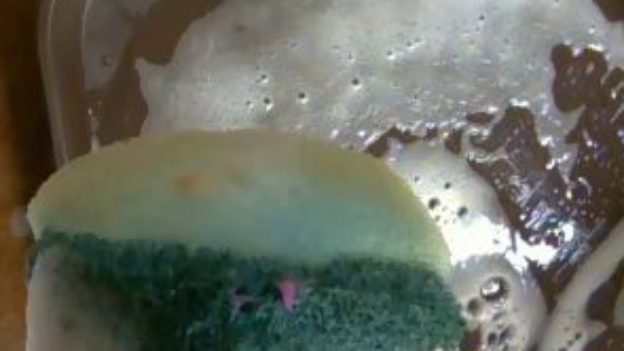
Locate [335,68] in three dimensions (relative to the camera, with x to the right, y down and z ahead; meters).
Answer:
(0.007, -0.038, 0.247)

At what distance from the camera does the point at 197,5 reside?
8.78 inches

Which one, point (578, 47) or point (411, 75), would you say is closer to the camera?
point (411, 75)

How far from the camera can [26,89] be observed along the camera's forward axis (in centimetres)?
21.1

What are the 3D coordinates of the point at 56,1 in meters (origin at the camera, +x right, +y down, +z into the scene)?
(-0.079, -0.054, 0.204)

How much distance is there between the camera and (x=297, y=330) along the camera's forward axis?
7.5 centimetres

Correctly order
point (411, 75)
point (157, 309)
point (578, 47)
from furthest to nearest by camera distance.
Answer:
point (578, 47)
point (411, 75)
point (157, 309)

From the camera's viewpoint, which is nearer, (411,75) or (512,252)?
(411,75)

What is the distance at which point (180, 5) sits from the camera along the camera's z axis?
221 mm

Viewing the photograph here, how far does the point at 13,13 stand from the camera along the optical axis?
0.20 meters

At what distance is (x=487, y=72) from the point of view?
0.27 m

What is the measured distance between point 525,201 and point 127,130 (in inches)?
6.52

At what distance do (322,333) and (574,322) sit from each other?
276 mm

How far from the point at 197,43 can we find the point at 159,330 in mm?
167

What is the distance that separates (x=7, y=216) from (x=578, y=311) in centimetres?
24.7

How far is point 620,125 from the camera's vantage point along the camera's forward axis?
30.1 cm

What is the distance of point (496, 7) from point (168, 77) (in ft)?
0.41

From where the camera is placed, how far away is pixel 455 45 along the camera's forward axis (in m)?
0.26

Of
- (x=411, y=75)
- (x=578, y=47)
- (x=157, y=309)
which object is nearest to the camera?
(x=157, y=309)

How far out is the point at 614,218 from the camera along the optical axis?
31.5cm

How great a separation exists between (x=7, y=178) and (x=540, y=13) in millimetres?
204

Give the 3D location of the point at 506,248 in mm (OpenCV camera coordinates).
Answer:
(79, 30, 298)
